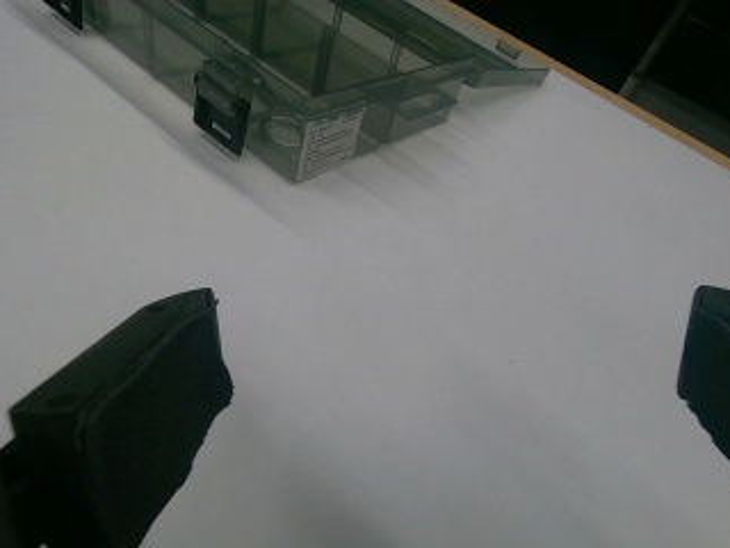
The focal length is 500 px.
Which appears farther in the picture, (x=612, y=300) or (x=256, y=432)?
(x=612, y=300)

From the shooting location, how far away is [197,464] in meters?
0.131

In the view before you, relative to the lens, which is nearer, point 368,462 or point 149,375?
point 149,375

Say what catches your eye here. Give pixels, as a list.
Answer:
- box (290, 69)

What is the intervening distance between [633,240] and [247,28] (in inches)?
9.50

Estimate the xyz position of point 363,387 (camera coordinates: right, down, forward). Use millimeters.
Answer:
(0, 36, 159)

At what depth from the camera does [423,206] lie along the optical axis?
0.231m

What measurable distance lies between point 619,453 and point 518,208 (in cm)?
13.0

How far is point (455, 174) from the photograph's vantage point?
0.257m

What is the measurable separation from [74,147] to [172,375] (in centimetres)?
16.4

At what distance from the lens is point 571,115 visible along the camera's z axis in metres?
0.354

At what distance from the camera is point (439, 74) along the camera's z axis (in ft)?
0.801

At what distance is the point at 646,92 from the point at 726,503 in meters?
1.654

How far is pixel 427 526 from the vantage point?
13.4cm

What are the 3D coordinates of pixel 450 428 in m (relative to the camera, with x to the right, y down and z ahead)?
(0.027, 0.049, 0.156)

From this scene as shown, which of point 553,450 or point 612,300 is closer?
point 553,450

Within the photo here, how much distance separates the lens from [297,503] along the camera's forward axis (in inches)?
5.15

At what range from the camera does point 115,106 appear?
22.7 centimetres
